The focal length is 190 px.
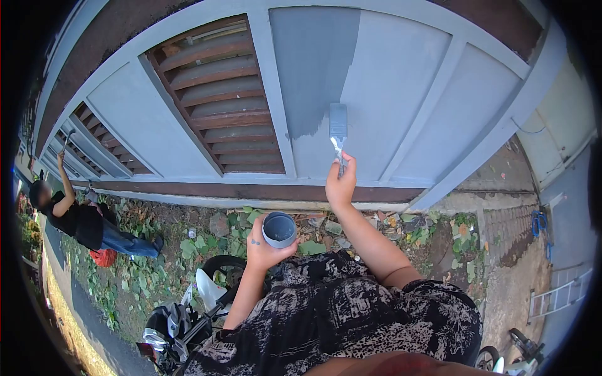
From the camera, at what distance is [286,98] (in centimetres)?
53.4

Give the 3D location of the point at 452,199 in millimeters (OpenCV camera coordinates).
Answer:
(1386, 125, 1496)

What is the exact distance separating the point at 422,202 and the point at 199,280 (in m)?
1.52

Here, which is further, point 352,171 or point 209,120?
point 209,120

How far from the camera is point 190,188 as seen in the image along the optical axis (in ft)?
4.00

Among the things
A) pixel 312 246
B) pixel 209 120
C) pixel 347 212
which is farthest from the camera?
pixel 312 246

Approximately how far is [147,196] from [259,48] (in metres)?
2.02

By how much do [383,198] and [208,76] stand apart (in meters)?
1.22

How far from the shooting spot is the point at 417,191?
1.12 m

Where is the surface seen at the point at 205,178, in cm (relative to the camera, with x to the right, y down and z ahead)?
(-61.3, -4.4, 102.4)

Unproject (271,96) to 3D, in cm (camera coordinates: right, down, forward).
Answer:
(-10.8, -25.8, 50.3)

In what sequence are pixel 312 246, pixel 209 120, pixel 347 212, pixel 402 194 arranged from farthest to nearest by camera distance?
pixel 312 246, pixel 402 194, pixel 209 120, pixel 347 212

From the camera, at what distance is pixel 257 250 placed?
1.327ft

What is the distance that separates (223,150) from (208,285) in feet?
2.39

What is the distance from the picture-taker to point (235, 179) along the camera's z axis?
103.0cm

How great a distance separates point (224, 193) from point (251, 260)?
96.9 cm

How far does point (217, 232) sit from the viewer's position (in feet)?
4.72

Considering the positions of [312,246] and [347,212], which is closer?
[347,212]

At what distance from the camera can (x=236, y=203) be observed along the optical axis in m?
1.40

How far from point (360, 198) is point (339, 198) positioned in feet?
2.88

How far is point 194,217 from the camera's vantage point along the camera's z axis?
1.52 m

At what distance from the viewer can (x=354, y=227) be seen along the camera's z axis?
43.6 cm
